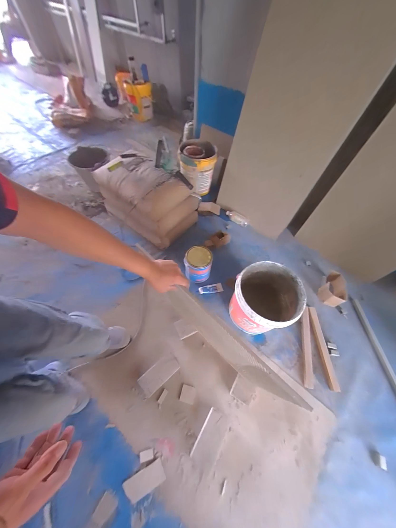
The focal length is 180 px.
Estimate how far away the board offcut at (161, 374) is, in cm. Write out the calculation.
Endpoints: (141, 390), (176, 359)
Real span ~ 23.4 cm
Apparent span = sqrt((176 - 141)**2 + (390 - 359)**2) = 47 px
Depth = focal length * real span / apparent span = 180 * 23.4 / 47 = 89.6 cm
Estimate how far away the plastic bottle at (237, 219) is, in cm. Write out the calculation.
Endpoints: (226, 212), (248, 224)
Real span ~ 20.7 cm
Apparent span = sqrt((248 - 226)**2 + (224 - 212)**2) = 25 px
Depth = focal length * real span / apparent span = 180 * 20.7 / 25 = 149.0 cm
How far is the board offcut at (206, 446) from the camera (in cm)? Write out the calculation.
Endpoints: (225, 416), (198, 473)
Real span ~ 27.4 cm
Apparent span = sqrt((225 - 198)**2 + (473 - 416)**2) = 63 px
Depth = focal length * real span / apparent span = 180 * 27.4 / 63 = 78.3 cm
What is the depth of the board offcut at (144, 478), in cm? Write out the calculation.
Endpoints: (125, 494), (163, 468)
Real span ~ 18.8 cm
Apparent span = sqrt((163 - 125)**2 + (494 - 468)**2) = 46 px
Depth = focal length * real span / apparent span = 180 * 18.8 / 46 = 73.6 cm
